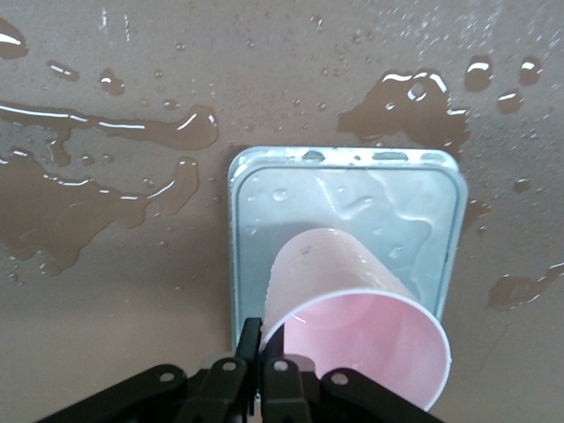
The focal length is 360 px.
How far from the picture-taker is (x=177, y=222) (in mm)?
249

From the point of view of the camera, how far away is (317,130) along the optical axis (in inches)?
9.14

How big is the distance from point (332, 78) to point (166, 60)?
10.1 cm

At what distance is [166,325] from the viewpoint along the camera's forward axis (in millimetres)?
277

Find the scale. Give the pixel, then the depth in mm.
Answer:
(249, 222), 211 mm

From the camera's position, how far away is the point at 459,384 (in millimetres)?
310

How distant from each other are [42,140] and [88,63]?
58 mm

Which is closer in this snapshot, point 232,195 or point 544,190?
point 232,195

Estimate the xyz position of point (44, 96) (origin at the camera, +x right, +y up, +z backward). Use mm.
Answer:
(-145, 70, -219)

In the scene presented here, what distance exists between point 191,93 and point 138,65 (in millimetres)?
34

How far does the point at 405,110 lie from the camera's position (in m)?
0.23

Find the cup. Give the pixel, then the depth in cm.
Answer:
[357,326], 19.4 cm

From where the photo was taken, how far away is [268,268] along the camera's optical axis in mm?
223

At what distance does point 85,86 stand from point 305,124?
0.14 meters

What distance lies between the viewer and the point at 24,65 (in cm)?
21.3

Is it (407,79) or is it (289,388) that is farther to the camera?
(407,79)

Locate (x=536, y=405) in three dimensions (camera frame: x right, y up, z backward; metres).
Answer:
(0.237, -0.180, -0.322)

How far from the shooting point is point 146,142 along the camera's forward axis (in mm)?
231
